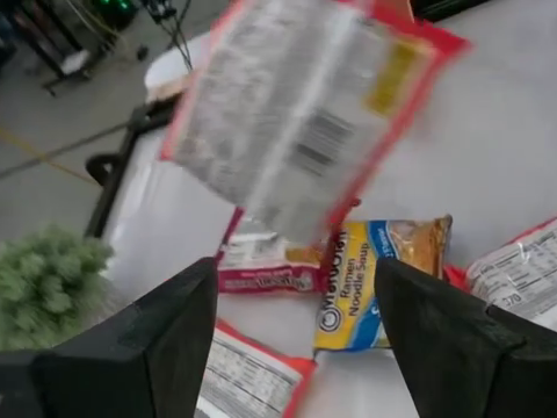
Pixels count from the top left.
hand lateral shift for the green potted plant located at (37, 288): Left: 22.9 centimeters
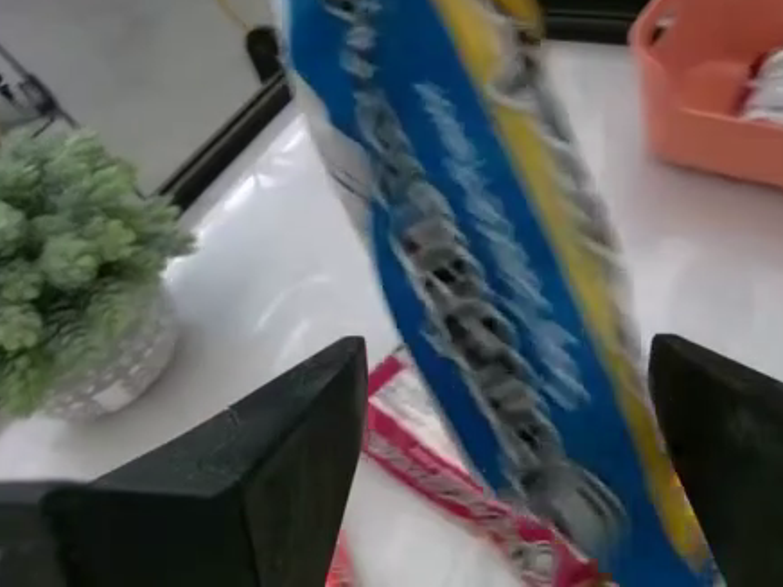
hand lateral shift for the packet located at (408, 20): Left: 1.7 centimeters
